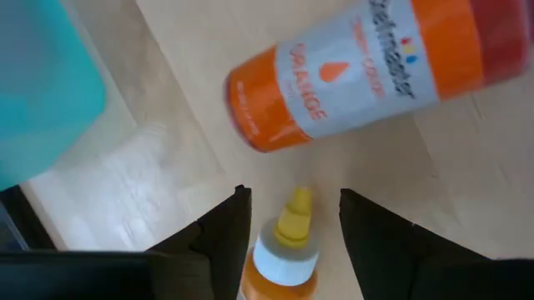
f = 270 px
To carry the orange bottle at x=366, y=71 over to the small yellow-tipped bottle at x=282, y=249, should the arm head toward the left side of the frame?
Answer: Yes
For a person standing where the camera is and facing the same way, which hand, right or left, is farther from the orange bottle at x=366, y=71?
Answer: Left
